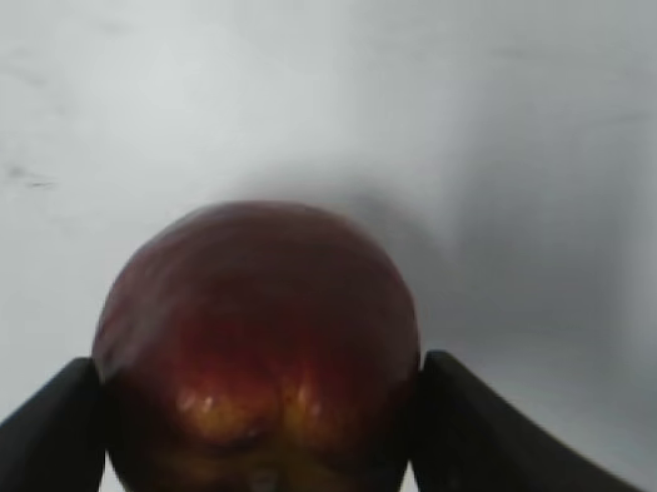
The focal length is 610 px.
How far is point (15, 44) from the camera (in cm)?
17.7
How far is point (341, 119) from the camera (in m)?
0.178
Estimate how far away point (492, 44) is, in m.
0.168
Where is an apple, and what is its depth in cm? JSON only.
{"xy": [258, 353], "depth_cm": 9.8}
